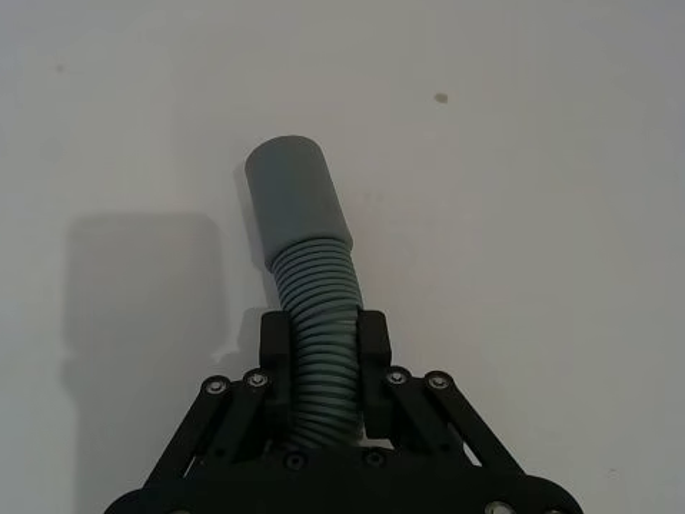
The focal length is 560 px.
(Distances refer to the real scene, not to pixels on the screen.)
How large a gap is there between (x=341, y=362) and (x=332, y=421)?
1.6 centimetres

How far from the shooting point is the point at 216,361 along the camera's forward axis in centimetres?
15.9

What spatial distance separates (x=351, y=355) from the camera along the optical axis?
159 mm

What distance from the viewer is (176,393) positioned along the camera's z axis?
0.153 meters

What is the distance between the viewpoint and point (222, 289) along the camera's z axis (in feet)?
0.566

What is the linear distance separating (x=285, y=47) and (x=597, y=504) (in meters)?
0.201

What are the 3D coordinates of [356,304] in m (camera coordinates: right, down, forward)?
(0.004, 0.014, 0.167)

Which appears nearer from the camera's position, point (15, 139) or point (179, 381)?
point (179, 381)

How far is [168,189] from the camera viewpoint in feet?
0.639

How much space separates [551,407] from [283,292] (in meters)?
0.082

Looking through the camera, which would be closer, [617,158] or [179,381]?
[179,381]

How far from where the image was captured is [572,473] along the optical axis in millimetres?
145

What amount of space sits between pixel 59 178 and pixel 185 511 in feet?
0.454

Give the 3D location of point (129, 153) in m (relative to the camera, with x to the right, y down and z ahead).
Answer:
(-0.079, -0.038, 0.204)

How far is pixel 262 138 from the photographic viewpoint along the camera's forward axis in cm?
21.0

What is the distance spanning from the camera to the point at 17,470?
5.53 inches

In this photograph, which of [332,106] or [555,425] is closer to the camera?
[555,425]

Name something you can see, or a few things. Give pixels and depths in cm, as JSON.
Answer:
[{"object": "plain cuff", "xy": [292, 198], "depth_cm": 17.8}]
